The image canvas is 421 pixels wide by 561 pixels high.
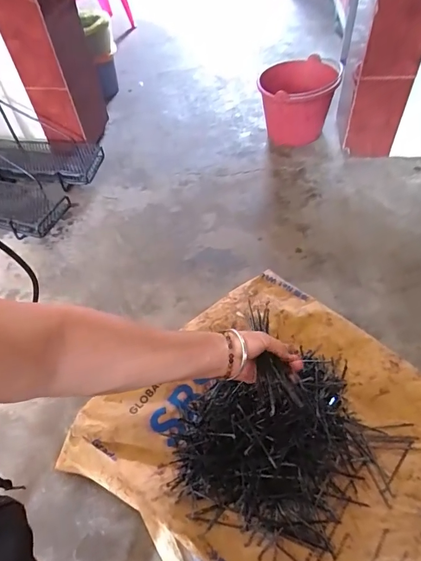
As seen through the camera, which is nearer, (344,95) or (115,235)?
(115,235)

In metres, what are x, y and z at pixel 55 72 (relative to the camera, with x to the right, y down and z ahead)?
(-0.469, -0.626, 1.119)

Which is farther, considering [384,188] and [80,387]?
[384,188]

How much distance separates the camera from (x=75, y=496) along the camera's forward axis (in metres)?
0.65

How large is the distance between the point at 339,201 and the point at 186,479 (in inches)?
34.33

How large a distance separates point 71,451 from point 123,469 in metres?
0.10

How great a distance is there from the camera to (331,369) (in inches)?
27.10

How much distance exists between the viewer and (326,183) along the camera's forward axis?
1179 millimetres

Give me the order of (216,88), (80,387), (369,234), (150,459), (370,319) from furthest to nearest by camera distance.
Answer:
(216,88) → (369,234) → (370,319) → (150,459) → (80,387)

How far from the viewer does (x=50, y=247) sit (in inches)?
42.24

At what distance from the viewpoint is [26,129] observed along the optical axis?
1266 millimetres

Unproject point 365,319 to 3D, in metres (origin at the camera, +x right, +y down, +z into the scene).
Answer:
(0.357, 0.091, 0.855)

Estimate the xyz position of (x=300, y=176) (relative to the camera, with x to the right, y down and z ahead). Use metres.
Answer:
(0.293, -0.339, 1.205)

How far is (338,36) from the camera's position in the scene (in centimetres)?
213.7

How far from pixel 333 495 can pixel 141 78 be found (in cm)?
196.8

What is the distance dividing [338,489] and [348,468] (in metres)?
0.04

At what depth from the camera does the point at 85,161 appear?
1227 mm

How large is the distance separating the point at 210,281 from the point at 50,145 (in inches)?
32.70

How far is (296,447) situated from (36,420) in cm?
51.2

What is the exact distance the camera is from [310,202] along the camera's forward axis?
3.663 ft

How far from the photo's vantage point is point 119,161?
131.4 cm

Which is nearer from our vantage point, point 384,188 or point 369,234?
point 369,234

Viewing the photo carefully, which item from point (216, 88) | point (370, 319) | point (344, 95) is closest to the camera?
point (370, 319)
